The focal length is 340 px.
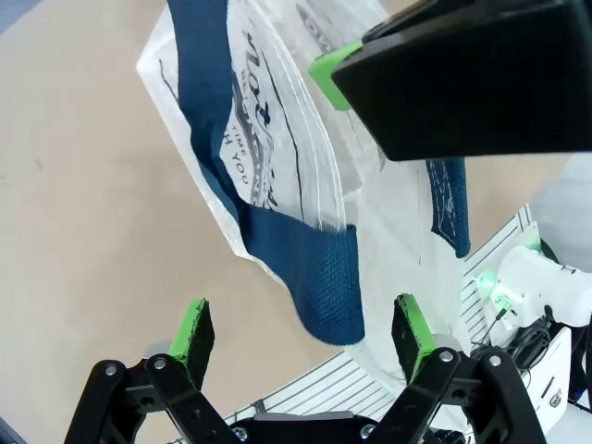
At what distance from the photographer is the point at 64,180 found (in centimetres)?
31.2

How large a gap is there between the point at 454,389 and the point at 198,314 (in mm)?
99

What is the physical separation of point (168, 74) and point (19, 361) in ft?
1.420

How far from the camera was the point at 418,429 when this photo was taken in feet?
0.221

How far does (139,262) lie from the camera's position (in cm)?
35.1

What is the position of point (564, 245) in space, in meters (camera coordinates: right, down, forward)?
(1.247, 0.088, 1.199)

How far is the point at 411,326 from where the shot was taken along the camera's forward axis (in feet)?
0.385

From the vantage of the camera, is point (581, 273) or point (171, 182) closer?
point (171, 182)

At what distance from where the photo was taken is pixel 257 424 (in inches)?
3.05

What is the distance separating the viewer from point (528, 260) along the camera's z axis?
625mm

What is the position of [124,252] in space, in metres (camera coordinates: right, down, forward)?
(-0.193, 0.030, 0.344)

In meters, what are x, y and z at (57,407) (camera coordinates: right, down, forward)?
(-0.350, 0.266, 0.352)

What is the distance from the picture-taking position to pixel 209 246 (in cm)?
36.7

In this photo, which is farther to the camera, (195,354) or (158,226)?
(158,226)

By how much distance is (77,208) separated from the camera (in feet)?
1.054

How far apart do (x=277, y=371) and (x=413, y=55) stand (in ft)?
1.403

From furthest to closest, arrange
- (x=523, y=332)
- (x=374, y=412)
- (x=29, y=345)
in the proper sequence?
(x=523, y=332) > (x=374, y=412) > (x=29, y=345)

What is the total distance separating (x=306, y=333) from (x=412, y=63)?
1.294ft

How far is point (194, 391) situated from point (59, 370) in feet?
1.374

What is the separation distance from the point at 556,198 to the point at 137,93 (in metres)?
1.538

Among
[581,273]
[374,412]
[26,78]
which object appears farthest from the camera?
[374,412]

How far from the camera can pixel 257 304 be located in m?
0.393

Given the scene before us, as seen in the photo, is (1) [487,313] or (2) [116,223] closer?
(2) [116,223]
